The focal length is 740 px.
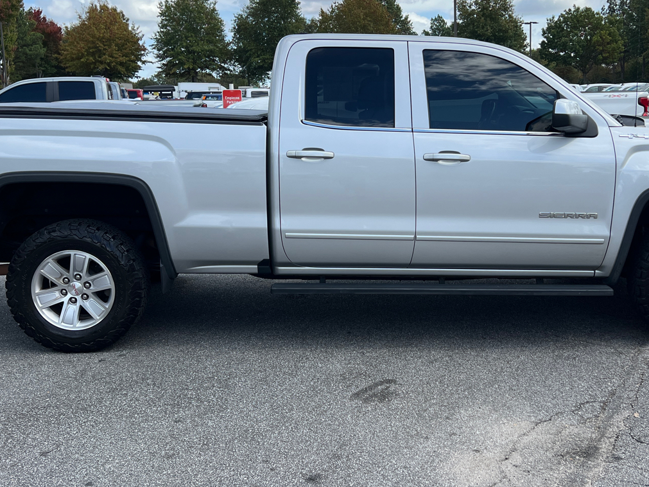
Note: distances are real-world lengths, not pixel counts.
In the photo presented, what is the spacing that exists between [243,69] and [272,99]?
2510 inches

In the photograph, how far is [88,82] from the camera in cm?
1497

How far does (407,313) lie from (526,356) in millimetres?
1162

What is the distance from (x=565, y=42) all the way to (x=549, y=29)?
247 cm

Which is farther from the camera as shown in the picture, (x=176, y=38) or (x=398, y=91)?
(x=176, y=38)

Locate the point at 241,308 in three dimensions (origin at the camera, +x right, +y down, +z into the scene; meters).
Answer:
(-0.64, 0.49, 5.78)

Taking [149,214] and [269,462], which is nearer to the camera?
[269,462]

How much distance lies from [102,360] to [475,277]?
238 centimetres

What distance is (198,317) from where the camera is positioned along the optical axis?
5547 mm

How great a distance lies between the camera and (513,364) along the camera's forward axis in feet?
14.6

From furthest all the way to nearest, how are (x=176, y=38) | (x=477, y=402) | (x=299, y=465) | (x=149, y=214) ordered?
(x=176, y=38)
(x=149, y=214)
(x=477, y=402)
(x=299, y=465)

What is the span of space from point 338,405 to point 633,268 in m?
2.18

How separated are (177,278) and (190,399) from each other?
9.37 feet

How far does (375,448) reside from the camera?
3.45 meters

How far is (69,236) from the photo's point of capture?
183 inches

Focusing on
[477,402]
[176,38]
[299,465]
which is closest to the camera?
[299,465]

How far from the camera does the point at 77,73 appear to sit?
70430mm

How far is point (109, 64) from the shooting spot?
68.0 m

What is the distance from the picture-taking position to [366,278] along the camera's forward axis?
192 inches

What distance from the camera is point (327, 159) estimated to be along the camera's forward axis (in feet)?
14.7

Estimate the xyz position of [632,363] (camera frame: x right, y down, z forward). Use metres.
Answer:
(1.85, 0.72, 4.41)

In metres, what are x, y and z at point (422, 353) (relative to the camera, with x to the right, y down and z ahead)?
(0.61, 0.69, 4.66)

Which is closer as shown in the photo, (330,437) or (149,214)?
(330,437)
